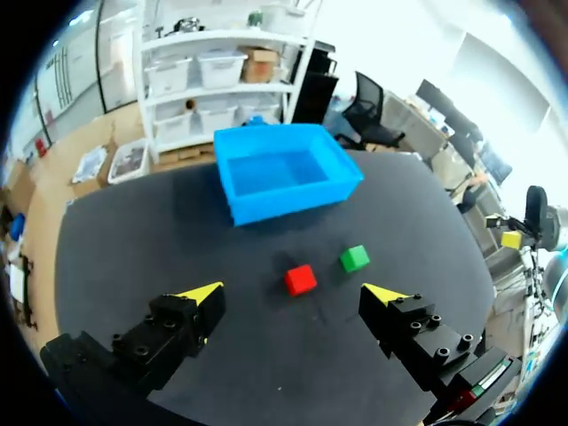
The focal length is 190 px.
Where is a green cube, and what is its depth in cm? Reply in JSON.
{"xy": [354, 259], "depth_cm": 26.1}
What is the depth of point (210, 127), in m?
1.198
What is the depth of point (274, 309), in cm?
22.4
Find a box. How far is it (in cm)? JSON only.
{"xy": [281, 169], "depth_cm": 36.6}
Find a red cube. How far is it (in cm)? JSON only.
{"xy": [301, 280], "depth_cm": 22.6}
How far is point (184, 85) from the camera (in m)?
0.805
